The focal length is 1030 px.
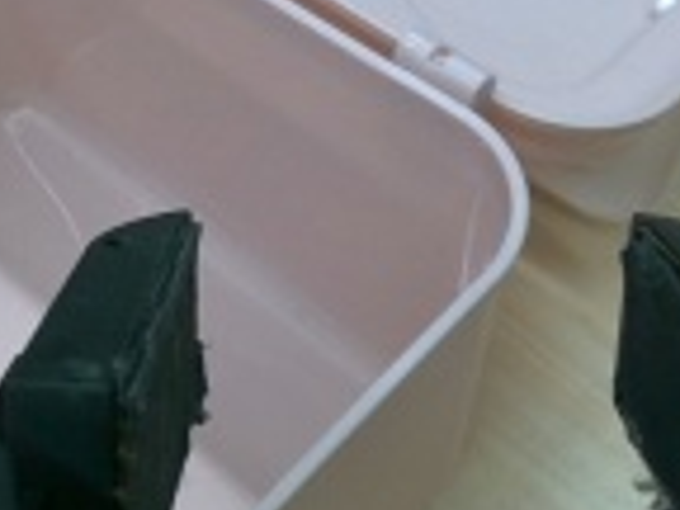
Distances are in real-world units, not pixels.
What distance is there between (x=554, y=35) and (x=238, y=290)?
0.125m

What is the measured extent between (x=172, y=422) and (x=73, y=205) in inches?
10.46

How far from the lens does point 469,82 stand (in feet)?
0.635

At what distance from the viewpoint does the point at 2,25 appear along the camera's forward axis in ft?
1.059

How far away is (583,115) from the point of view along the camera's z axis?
0.654ft

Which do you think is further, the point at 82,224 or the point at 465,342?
the point at 82,224

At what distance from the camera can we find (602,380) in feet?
0.998

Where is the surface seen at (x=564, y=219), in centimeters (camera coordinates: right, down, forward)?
(7.2, -1.2, 33.4)

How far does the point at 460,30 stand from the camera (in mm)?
249

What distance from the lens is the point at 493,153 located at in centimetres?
19.0

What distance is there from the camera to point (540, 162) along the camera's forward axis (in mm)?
217

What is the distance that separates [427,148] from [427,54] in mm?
19

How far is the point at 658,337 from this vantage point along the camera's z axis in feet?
0.300

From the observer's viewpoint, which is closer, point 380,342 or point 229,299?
point 380,342

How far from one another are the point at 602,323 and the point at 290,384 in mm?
96

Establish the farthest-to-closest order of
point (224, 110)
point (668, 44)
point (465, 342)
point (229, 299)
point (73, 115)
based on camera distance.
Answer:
point (73, 115) → point (229, 299) → point (224, 110) → point (668, 44) → point (465, 342)

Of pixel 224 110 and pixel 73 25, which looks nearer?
pixel 224 110

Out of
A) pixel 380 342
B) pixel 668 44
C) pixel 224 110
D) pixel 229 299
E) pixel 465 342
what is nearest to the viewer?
pixel 465 342

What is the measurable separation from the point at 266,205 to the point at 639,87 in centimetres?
10.4

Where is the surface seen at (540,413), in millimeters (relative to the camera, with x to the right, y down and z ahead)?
(58, 46, 299)

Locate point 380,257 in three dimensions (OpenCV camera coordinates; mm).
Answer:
(10, 0, 250)

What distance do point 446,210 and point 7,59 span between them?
0.622 ft

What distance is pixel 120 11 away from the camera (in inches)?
10.38
